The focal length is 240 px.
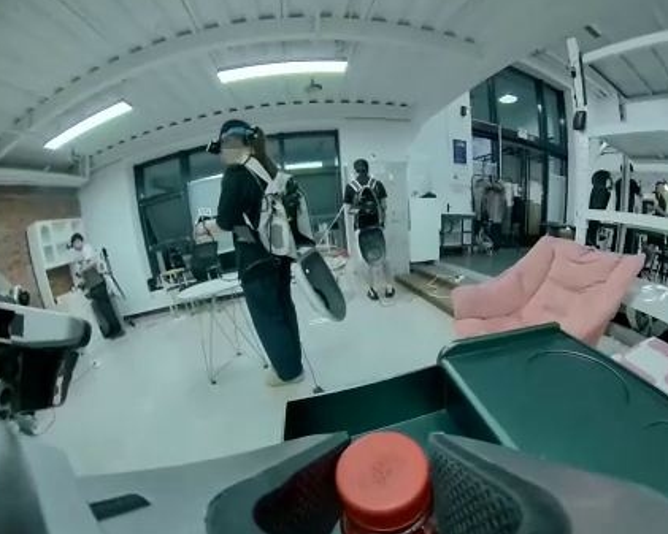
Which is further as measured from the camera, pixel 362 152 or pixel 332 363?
pixel 362 152

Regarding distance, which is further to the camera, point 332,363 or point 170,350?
point 170,350

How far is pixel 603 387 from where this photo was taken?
3.36 inches

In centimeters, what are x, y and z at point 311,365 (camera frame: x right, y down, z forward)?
(-19.3, 75.2, 177.1)

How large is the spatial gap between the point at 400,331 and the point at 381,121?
11.538 ft

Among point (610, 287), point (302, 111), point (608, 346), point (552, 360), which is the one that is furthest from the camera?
point (302, 111)

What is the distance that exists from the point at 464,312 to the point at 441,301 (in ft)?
4.613

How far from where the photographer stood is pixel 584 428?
2.65 inches

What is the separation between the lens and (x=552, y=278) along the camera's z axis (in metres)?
0.916

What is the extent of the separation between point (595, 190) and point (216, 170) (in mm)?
4977

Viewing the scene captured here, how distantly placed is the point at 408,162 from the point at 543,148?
3.836 meters

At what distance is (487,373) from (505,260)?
442.2 centimetres

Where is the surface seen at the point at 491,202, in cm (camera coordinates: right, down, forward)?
(291.4, -138.1, 398.8)

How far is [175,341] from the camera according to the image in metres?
2.567

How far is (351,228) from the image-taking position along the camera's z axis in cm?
391.6

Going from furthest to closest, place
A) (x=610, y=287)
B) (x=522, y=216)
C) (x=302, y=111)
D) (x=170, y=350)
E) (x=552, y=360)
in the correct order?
(x=522, y=216) > (x=302, y=111) > (x=170, y=350) > (x=610, y=287) > (x=552, y=360)

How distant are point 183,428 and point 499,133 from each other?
257.99 inches

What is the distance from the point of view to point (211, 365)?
6.118ft

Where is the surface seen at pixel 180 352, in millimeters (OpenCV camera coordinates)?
(-1648, 811, 2286)

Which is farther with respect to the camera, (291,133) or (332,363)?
(291,133)

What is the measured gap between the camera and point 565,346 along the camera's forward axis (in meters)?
0.139

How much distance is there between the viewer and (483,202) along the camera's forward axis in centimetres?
404.9

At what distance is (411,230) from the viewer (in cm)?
365.6
